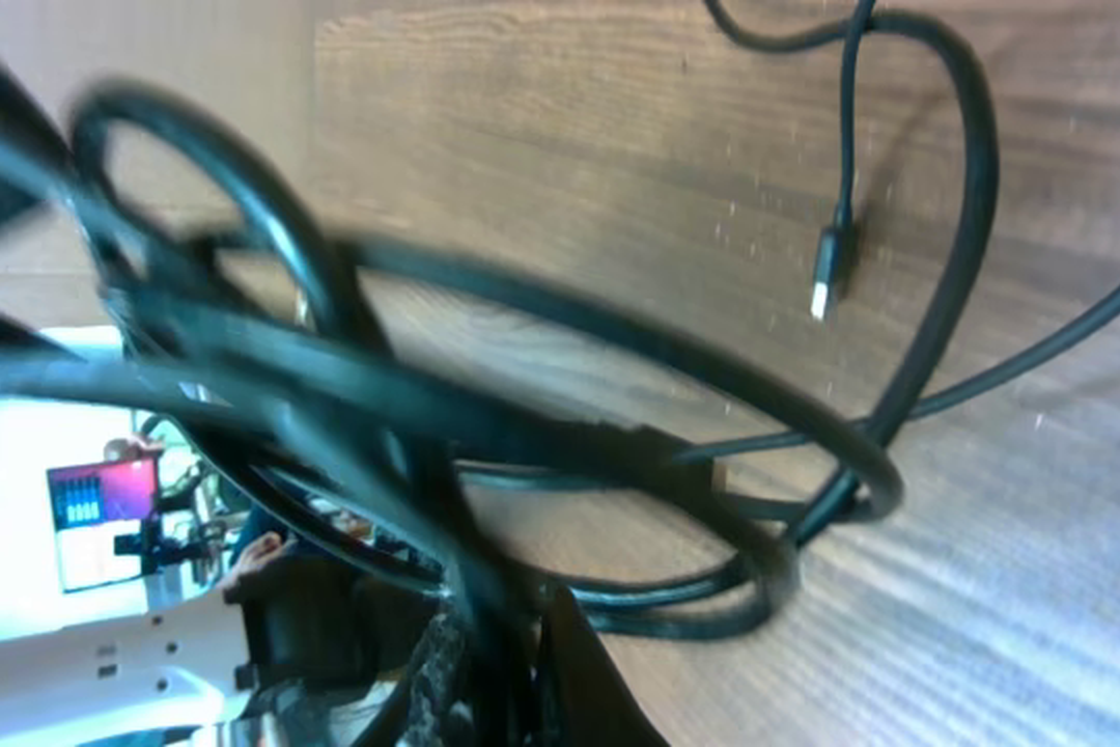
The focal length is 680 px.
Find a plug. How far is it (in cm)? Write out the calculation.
Position in the image: (836, 250)
Opposite edges: (826, 317), (841, 225)
Apparent size = √((841 - 826)² + (317 - 225)²) = 93 px
Actual size ≈ 3.1 cm
Distance from the camera = focal length × actual size / apparent size = 680 × 3.1 / 93 = 22.7 cm
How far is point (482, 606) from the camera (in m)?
0.078
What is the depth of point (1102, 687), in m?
0.172
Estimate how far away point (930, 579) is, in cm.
20.8
